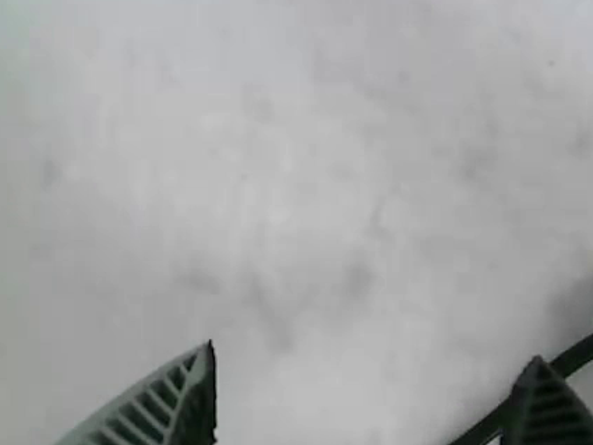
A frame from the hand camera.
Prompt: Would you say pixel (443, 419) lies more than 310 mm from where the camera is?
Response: no

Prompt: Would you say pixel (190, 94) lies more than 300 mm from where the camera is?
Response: no

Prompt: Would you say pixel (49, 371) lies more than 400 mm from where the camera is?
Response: no

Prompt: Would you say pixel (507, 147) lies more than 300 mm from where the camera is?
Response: no

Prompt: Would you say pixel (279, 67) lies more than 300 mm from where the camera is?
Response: no

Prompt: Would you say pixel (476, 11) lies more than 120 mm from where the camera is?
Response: yes

